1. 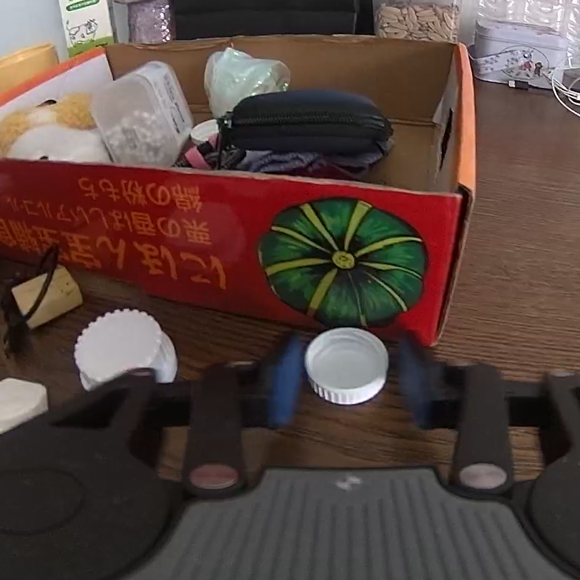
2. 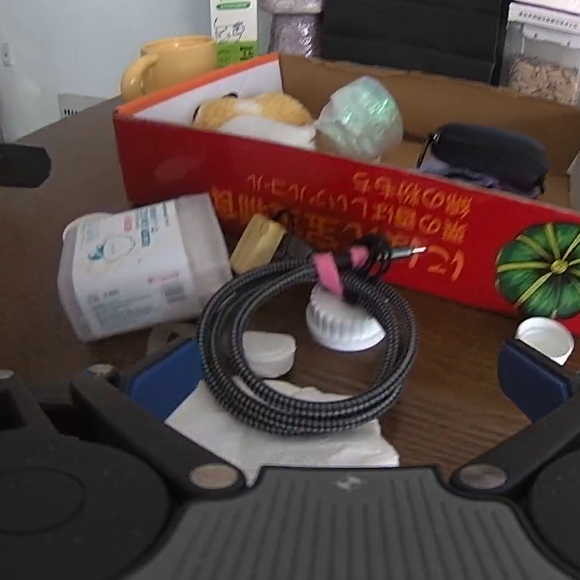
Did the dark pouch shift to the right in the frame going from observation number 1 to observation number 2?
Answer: Yes
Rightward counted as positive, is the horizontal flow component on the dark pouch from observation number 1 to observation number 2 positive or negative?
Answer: Positive
